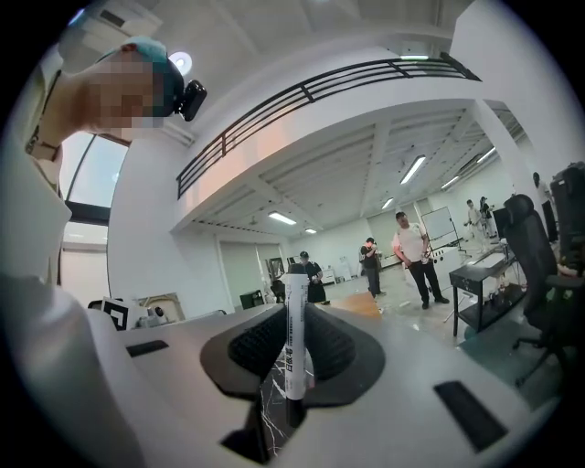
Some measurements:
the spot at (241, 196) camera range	2.503m
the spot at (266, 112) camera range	1.784m
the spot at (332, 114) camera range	1.191m
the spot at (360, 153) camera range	2.089m
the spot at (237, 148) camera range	1.644m
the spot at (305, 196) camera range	3.278m
